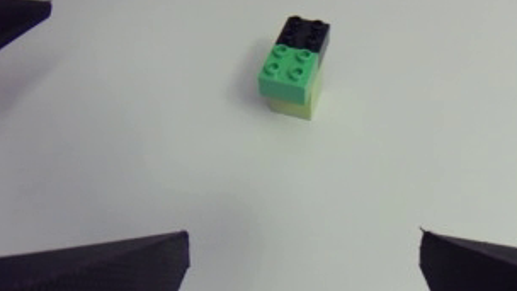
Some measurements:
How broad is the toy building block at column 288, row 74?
About 3.3 centimeters
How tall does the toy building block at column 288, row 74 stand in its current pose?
About 5.8 centimeters
